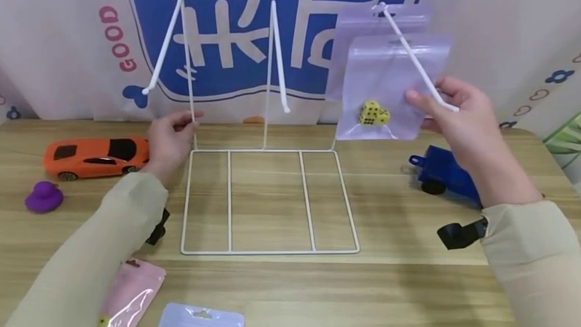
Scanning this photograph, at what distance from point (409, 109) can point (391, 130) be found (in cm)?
3.5

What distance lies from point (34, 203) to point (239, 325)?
35.4 cm

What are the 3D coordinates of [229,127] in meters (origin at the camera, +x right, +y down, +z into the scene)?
(-0.113, -0.073, 0.654)

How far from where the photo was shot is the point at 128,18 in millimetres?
484

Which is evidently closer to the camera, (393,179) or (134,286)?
(134,286)

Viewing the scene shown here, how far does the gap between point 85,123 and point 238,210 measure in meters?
0.332

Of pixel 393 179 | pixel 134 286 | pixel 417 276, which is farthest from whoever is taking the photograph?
pixel 393 179

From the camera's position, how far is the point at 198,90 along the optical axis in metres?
0.563

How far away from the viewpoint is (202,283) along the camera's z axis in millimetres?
464

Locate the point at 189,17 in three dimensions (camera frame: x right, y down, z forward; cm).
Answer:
(-12.6, -20.2, 44.4)

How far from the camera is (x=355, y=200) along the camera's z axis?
1.935 feet

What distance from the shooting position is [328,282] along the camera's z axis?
0.492m

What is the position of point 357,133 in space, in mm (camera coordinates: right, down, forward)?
(83, -42, 471)

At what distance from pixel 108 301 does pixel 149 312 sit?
0.179 feet

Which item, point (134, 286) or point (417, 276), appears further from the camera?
point (417, 276)

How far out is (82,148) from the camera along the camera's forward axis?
536 mm

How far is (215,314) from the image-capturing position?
0.443 m

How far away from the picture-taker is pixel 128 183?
1.293 feet

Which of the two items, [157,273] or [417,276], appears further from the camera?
[417,276]

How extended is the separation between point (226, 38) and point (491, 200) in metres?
0.381

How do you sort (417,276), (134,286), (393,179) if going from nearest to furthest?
(134,286)
(417,276)
(393,179)

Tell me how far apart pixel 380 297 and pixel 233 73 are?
16.13 inches

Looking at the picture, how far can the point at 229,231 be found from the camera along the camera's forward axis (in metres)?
0.521
